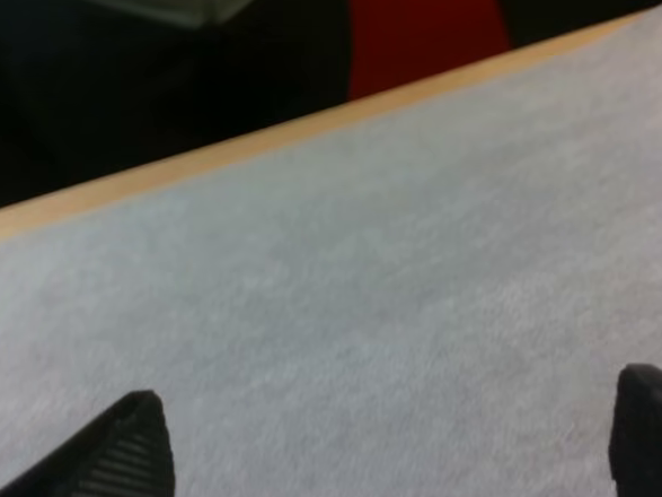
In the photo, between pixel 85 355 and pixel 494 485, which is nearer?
pixel 494 485

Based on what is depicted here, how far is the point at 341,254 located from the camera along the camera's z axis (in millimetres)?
541

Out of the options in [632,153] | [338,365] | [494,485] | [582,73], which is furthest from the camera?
[582,73]

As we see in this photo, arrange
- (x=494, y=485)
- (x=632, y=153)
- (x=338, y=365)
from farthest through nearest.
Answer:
(x=632, y=153) → (x=338, y=365) → (x=494, y=485)

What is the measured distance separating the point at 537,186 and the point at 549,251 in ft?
0.265

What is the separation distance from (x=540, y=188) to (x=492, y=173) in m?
0.044

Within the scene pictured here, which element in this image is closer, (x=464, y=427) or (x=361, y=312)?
(x=464, y=427)

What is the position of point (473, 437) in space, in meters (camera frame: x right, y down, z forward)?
(0.088, 0.117, 0.421)

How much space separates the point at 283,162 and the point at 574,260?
0.885 feet

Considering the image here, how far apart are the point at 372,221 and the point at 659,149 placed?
0.284m

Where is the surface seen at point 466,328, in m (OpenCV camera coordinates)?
(0.096, 0.056, 0.482)

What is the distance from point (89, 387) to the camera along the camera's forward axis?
0.462m

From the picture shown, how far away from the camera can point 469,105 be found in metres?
0.691

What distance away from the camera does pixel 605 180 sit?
0.600 metres

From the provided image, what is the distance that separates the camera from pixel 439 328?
48.3cm

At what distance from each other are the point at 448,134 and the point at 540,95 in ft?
0.397

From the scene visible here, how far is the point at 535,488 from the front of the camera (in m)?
0.396

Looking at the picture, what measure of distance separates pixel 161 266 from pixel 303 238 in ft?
0.370

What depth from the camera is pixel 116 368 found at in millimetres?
472

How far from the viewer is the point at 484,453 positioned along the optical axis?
41.3cm

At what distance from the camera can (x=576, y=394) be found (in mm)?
439

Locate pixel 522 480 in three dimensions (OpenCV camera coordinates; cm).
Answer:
(11.2, 13.6, 39.9)
